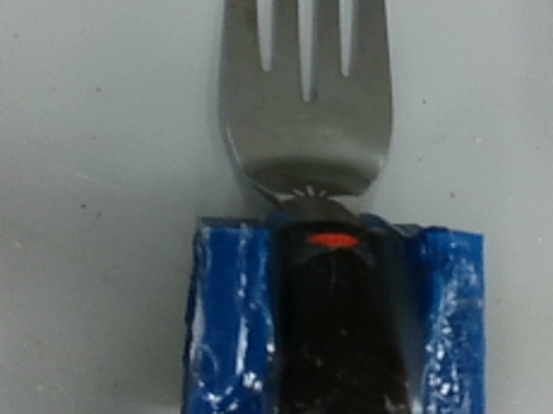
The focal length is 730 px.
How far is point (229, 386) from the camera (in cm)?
11.7
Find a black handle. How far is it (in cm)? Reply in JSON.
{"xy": [347, 311], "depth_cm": 11.8}
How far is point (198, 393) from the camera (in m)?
0.117
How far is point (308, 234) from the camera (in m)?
0.130
